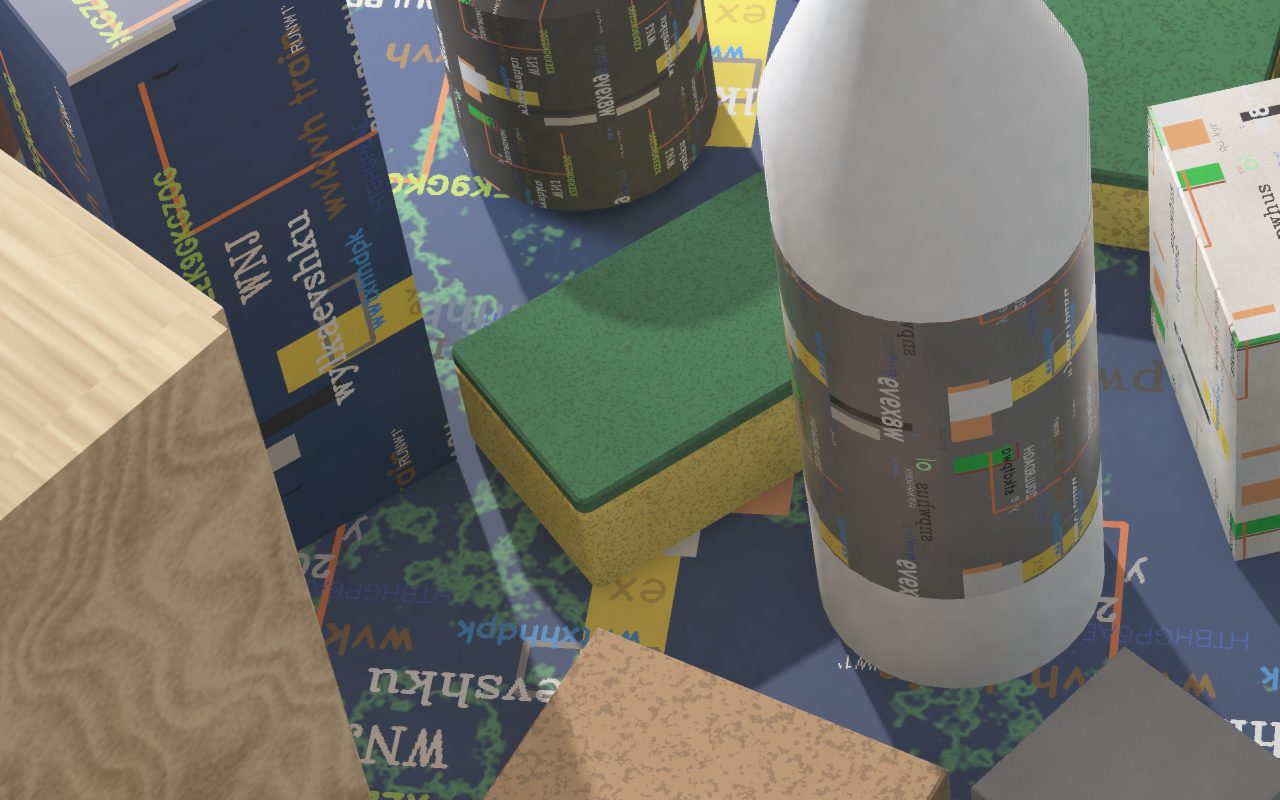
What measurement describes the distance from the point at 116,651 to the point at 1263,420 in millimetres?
320

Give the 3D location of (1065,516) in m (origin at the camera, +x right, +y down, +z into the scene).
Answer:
(0.106, 0.029, 0.993)

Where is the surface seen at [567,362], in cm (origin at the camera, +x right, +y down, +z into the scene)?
(-1.9, -1.0, 106.2)

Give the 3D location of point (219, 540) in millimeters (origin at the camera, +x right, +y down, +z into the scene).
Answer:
(-89, 30, 839)

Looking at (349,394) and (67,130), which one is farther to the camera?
(349,394)

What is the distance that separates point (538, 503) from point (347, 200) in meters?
0.114

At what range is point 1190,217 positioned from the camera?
100.3 centimetres

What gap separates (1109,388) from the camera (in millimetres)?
1087

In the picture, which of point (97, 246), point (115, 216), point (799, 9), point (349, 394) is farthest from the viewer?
point (349, 394)

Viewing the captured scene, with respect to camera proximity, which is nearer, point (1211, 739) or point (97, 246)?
point (97, 246)

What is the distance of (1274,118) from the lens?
3.345 feet

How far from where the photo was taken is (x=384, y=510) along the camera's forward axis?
3.572 feet

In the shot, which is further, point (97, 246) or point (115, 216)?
point (115, 216)

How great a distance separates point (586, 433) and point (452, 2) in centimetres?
13.2

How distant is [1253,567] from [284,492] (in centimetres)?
25.8

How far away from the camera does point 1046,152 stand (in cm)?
89.0

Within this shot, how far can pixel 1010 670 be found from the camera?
40.48 inches

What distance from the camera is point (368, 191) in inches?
39.52

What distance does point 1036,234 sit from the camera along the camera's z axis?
903mm

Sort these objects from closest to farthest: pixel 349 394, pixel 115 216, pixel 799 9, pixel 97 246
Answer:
pixel 97 246, pixel 799 9, pixel 115 216, pixel 349 394

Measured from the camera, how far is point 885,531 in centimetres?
98.5

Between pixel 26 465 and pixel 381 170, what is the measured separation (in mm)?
233
